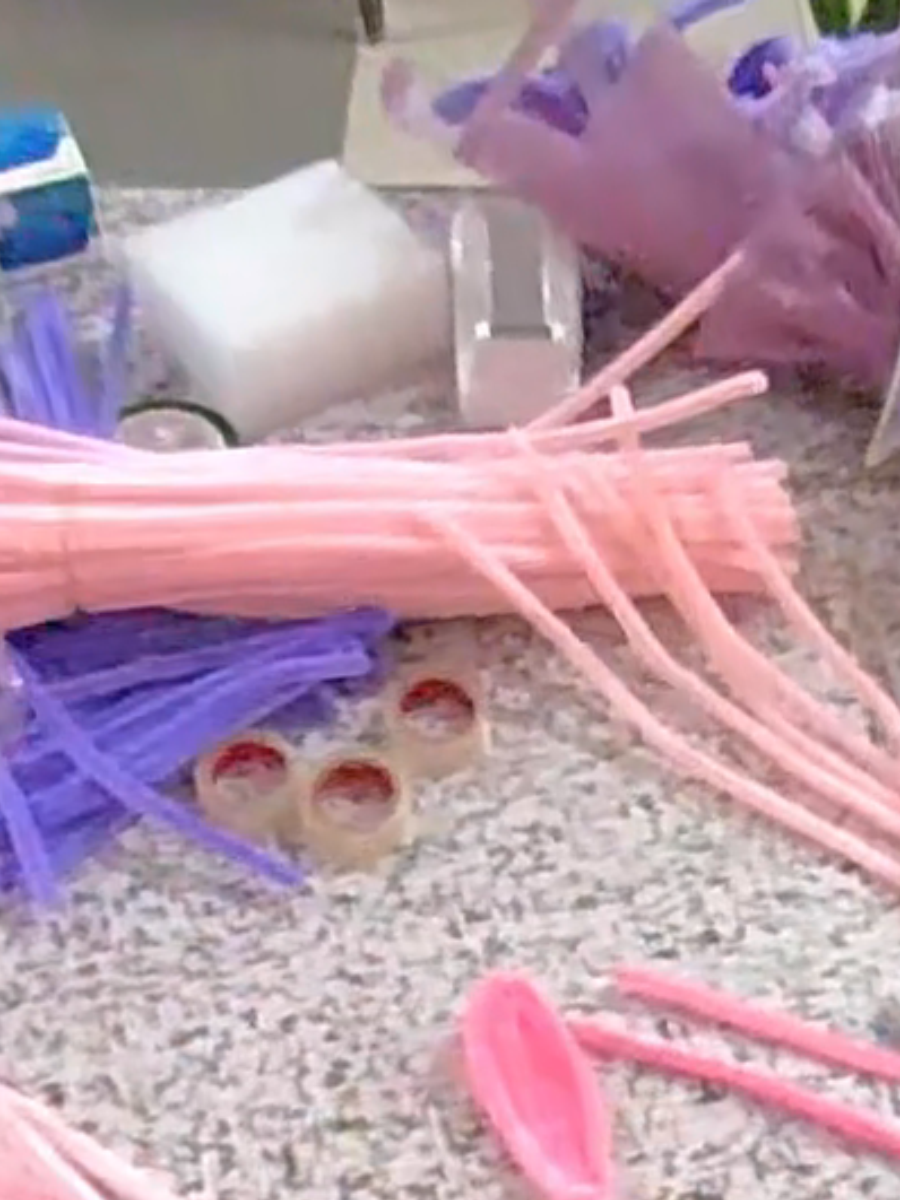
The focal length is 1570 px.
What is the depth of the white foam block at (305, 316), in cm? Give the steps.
Edges: (154, 352), (433, 246)
Physical size ≈ 12.1 cm
Size in pixels = √((433 − 154)² + (352 − 246)²) = 298 px
Depth = focal length × physical size ÷ size in pixels = 1570 × 12.1 ÷ 298 = 63.7 cm
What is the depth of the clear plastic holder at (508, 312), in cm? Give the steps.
Edges: (512, 198), (518, 426)
Physical size ≈ 9.2 cm
Size in pixels = √((518 − 512)² + (426 − 198)²) = 228 px
Depth = focal length × physical size ÷ size in pixels = 1570 × 9.2 ÷ 228 = 63.4 cm
